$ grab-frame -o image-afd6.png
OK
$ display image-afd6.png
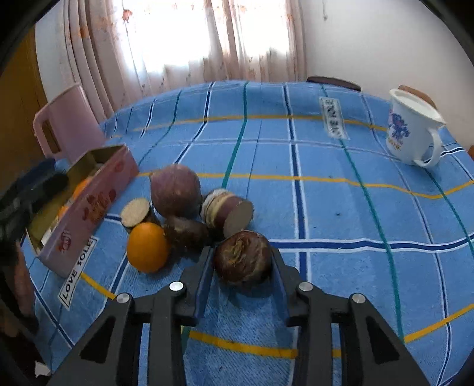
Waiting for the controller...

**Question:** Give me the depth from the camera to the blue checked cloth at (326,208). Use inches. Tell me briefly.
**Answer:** That's 5.8 inches.

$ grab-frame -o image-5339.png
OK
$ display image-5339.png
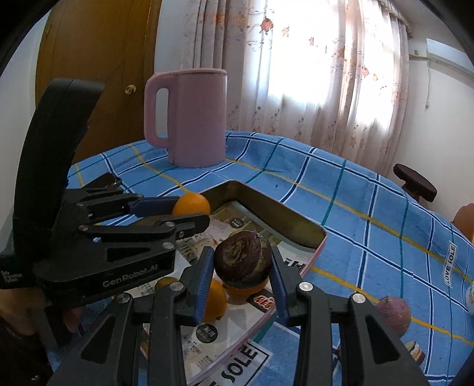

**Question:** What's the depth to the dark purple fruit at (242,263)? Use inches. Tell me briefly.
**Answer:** The depth is 4.0 inches.

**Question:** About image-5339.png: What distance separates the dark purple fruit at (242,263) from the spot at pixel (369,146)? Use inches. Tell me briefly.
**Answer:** Close to 79.8 inches.

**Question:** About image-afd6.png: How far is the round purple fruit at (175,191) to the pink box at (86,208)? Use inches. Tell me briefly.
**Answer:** I get 5.1 inches.

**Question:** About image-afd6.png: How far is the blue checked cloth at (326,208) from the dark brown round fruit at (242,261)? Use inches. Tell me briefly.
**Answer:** 3.7 inches

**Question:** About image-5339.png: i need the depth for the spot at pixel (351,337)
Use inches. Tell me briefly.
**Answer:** Approximately 1.9 inches.

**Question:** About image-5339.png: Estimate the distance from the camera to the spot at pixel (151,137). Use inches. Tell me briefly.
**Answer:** Roughly 12.8 inches.

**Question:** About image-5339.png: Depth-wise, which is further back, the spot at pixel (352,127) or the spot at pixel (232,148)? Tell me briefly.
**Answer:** I'd go with the spot at pixel (352,127).

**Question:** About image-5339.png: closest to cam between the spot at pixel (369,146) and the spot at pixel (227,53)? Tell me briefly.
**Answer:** That would be the spot at pixel (227,53).

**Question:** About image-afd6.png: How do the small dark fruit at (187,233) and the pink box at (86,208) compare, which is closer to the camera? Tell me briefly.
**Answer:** That would be the small dark fruit.

